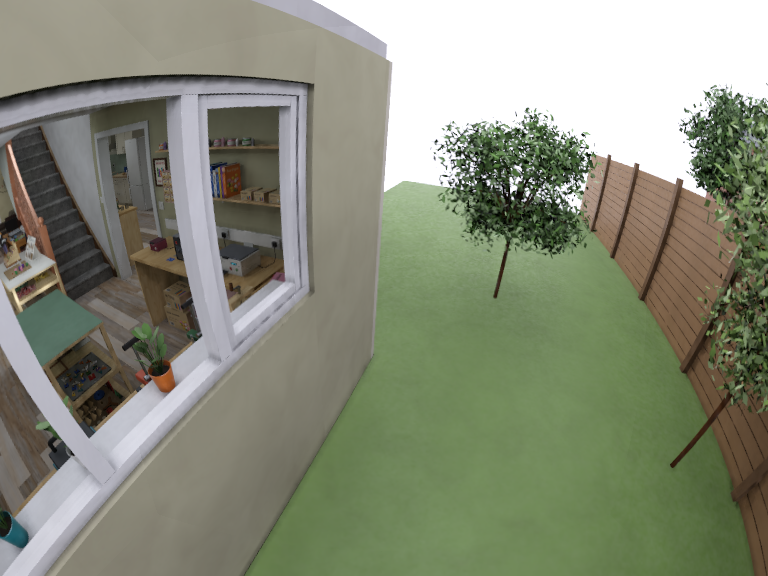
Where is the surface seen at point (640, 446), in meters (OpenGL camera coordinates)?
(2.157, -1.333, -2.009)

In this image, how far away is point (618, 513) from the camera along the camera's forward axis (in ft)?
5.040

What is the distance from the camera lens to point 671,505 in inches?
57.67

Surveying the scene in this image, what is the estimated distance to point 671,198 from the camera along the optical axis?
3.623m

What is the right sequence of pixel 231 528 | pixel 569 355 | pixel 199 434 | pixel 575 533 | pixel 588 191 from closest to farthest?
pixel 199 434
pixel 231 528
pixel 575 533
pixel 569 355
pixel 588 191

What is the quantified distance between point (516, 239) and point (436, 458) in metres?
5.022

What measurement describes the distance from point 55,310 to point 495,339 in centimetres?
406.0

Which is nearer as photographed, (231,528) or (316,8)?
(316,8)

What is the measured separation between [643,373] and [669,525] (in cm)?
183.9

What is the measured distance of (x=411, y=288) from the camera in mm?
4111

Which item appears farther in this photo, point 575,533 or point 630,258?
point 630,258

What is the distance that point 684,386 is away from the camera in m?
2.569

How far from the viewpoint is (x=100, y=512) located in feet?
1.696

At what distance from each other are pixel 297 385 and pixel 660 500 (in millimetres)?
2747

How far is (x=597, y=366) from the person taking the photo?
9.608ft

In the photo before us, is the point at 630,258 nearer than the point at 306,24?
No

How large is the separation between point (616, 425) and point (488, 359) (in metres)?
1.383

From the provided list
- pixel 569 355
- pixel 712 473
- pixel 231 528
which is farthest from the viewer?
pixel 569 355

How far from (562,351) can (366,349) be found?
2.072 meters

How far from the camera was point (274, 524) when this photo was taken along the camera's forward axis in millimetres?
1559

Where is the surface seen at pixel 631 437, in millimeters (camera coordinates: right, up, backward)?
(2110, -1275, -2106)

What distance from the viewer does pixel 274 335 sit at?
1.306 meters

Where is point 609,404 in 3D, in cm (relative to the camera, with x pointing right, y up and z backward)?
(207.1, -107.0, -246.1)
